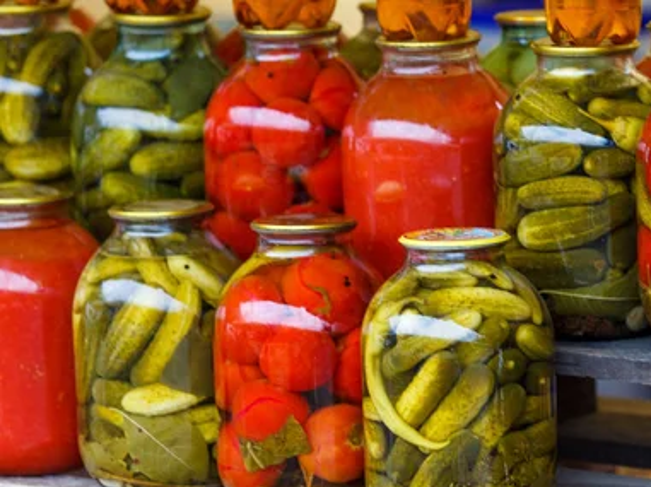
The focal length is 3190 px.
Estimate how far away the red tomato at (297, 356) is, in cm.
257.0
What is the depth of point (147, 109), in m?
2.821
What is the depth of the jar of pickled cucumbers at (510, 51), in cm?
285.5
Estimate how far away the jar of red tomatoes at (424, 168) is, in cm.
265.4
